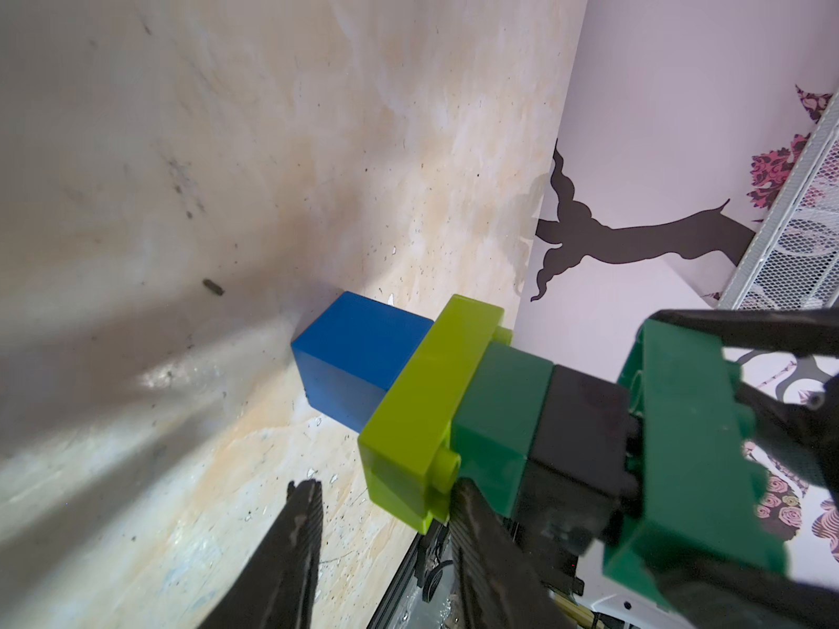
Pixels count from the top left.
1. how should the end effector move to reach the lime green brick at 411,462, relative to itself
0.3 inches to the right / 0.7 inches up / 0.1 inches back
